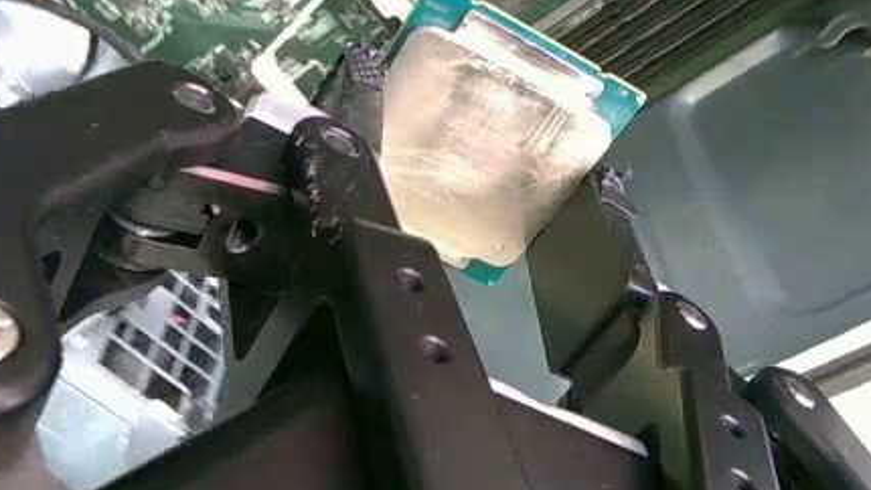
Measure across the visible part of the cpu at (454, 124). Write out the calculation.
True size ≈ 4.0 cm
Opposite edges: (383, 83), (569, 190)
Apparent size = √((569 - 383)² + (190 - 83)²) = 215 px
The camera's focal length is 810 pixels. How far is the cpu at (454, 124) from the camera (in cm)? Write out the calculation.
Distance from the camera = focal length · true size / apparent size = 810 · 4.0 / 215 = 15.1 cm
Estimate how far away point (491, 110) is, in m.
0.142
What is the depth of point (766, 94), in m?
0.289
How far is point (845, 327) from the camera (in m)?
0.195
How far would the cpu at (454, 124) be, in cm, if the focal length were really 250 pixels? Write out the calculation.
Distance from the camera = focal length · true size / apparent size = 250 · 4.0 / 215 = 4.7 cm
